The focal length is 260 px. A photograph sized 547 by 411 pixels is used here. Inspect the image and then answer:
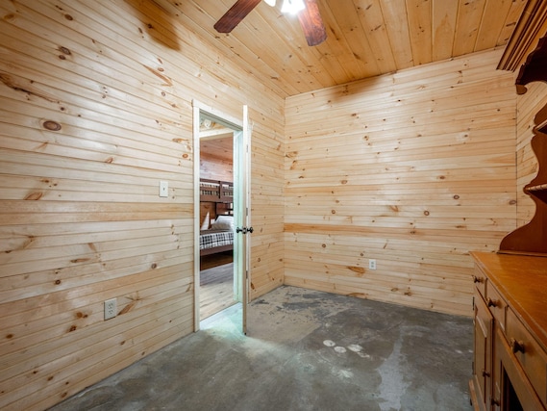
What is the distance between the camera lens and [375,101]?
3194 millimetres

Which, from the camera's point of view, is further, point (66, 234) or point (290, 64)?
point (290, 64)

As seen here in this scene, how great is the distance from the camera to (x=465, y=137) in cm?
278

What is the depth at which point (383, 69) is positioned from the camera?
3.06 m

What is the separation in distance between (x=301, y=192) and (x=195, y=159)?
173 cm

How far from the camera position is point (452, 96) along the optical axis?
283 cm

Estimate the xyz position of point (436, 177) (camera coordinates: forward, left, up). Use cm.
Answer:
(289, -174, 30)

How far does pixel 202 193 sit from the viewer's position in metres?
5.58

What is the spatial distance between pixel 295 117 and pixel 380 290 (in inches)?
97.6

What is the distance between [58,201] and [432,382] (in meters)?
2.56

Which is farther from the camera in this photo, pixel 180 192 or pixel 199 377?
pixel 180 192

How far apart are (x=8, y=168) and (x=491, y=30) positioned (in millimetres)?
3689

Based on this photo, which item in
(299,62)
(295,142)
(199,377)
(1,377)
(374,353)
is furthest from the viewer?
(295,142)

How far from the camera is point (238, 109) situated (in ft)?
9.46

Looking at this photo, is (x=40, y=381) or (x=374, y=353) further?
(x=374, y=353)

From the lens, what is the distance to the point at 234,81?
9.26 ft

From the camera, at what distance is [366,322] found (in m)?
2.57

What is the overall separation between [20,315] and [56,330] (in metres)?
0.21

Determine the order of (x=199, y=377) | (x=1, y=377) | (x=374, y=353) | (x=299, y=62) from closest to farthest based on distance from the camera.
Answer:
(x=1, y=377)
(x=199, y=377)
(x=374, y=353)
(x=299, y=62)

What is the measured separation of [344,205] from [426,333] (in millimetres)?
1553

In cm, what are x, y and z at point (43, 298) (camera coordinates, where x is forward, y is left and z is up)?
(139, 127, -51)

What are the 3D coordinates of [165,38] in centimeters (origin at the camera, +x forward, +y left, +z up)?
(207, 87, 135)

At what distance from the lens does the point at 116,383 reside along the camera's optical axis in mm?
1626
